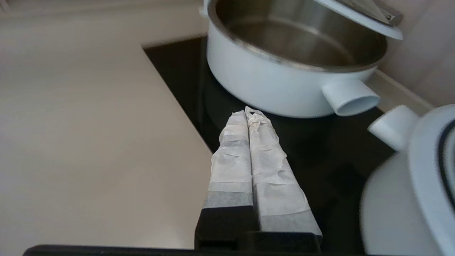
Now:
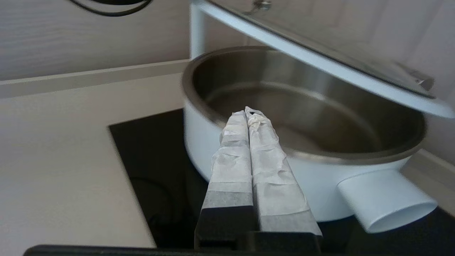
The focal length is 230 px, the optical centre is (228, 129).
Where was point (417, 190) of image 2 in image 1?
[370, 90]
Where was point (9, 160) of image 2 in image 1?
[80, 73]
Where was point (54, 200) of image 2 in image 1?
[126, 99]
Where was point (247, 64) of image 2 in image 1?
out of view
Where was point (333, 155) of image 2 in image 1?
[321, 66]
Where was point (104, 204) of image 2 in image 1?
[162, 102]
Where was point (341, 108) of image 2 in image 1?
[332, 41]
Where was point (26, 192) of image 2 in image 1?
[104, 94]
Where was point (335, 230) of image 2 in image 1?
[316, 122]
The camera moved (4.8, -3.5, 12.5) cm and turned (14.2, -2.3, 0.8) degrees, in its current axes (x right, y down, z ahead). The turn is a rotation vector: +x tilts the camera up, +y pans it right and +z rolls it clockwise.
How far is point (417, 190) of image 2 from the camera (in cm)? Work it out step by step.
Match in image 1: (370, 90)
Lens distortion: small
Corrected for the turn = (370, 90) rotated by (-14.2, 2.3, -0.8) degrees = (381, 145)
Disparity in y = 145 - 190 = -45 px
Pixels from centre = 145 - 129 = 16 px
Depth = (focal length × move down - pixels from centre × move ahead) / disparity = (230 × (-3.5) - 16 × 12.5) / (-45) = (-805 - 200) / (-45) = -1005 / (-45) = 22.3 cm
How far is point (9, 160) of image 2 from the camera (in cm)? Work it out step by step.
Match in image 1: (80, 73)
Lens distortion: small
Corrected for the turn = (80, 73) rotated by (-14.2, 2.3, -0.8) degrees = (96, 134)
Disparity in x = 96 - 9 = 87 px
Pixels from centre = 96 - 228 = -132 px
Depth = (focal length × move right - pixels from centre × move ahead) / disparity = (230 × 4.8 - (-132) × 12.5) / 87 = (1104 - (-1650)) / 87 = 2754 / 87 = 31.7 cm
